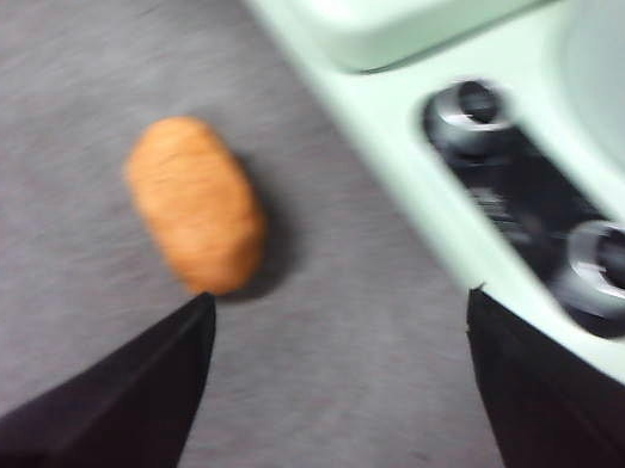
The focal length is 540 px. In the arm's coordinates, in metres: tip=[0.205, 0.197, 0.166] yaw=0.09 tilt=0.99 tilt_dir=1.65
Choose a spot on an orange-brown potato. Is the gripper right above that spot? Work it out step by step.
Orange-brown potato: pixel (195, 202)
Going straight down, the gripper lands at: (331, 435)
Offset right in the picture ~ -0.065 m
Offset up in the picture ~ 0.088 m
Picture right, in the arm's axes = (cos(yaw), sin(yaw)) = (cos(0.09), sin(0.09)) = (0.996, 0.090)
Picture up, in the arm's axes = (-sin(yaw), cos(yaw)) = (-0.090, 0.996)
Move = offset right * picture right + offset up * picture up = -0.065 * (0.996, 0.090) + 0.088 * (-0.090, 0.996) = (-0.073, 0.082) m
Goal = tip + move = (0.205, 0.197) + (-0.073, 0.082) = (0.132, 0.279) m
Length of the move = sqrt((-0.073)**2 + 0.082**2) = 0.110 m
Lined up (within 0.02 m)? 0.110 >= 0.02, so no
